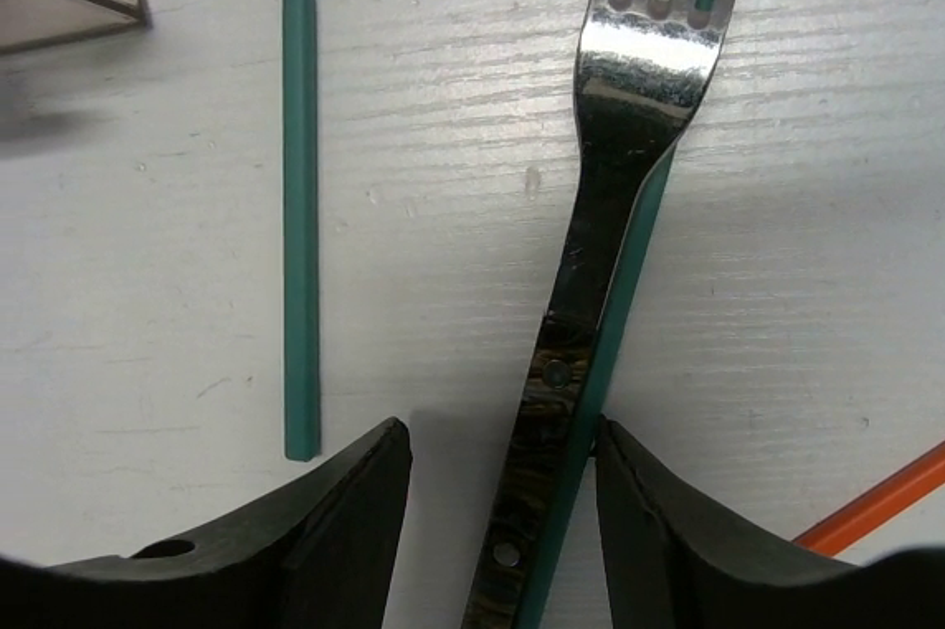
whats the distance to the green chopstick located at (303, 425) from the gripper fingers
4.8cm
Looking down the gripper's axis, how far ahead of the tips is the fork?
4.3cm
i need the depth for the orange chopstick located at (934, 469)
14.1cm
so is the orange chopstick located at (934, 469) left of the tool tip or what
No
